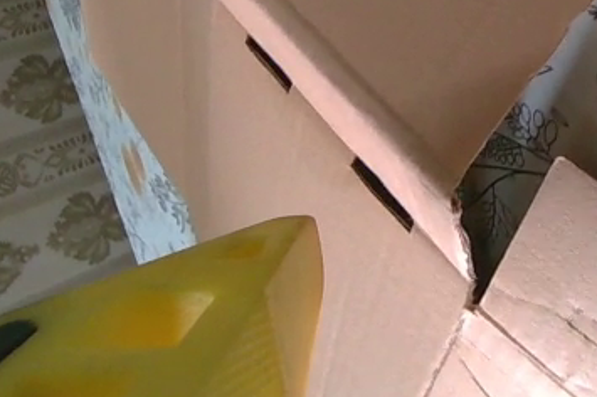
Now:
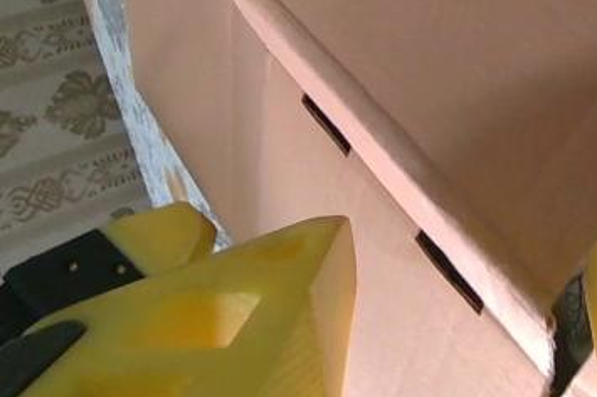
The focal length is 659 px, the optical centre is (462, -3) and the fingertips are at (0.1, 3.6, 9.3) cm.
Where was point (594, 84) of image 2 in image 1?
out of view
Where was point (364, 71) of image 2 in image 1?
out of view
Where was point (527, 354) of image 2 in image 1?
[451, 263]
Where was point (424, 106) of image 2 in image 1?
[350, 21]
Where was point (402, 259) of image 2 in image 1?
[339, 188]
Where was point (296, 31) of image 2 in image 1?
out of view
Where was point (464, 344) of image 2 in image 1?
[397, 263]
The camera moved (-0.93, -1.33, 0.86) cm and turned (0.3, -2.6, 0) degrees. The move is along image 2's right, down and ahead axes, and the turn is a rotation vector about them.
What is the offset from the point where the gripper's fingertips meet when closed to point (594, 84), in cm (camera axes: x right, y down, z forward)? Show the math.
In image 1: out of view, so can't triangulate
Estimated depth ≈ 8.7 cm
Right of the camera = (x − centre x) × depth ÷ focal length = (594 − 462) × 8.7 ÷ 659 = 1.7 cm
Down from the camera = (y − centre y) × depth ÷ focal length = (84 − (-3)) × 8.7 ÷ 659 = 1.1 cm
From the fingertips = (right, down, depth) − fingertips = (1.7, 1.1, 8.7) − (0.1, 3.6, 9.3) = (1.6, -2.5, -0.6) cm
Between the fingers? no
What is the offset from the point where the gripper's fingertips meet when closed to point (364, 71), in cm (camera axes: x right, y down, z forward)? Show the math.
In image 1: out of view, so can't triangulate
Estimated depth ≈ 10.8 cm
Right of the camera = (x − centre x) × depth ÷ focal length = (364 − 462) × 10.8 ÷ 659 = -1.6 cm
Down from the camera = (y − centre y) × depth ÷ focal length = (71 − (-3)) × 10.8 ÷ 659 = 1.2 cm
From the fingertips = (right, down, depth) − fingertips = (-1.6, 1.2, 10.8) − (0.1, 3.6, 9.3) = (-1.7, -2.4, 1.5) cm
Between the fingers? no
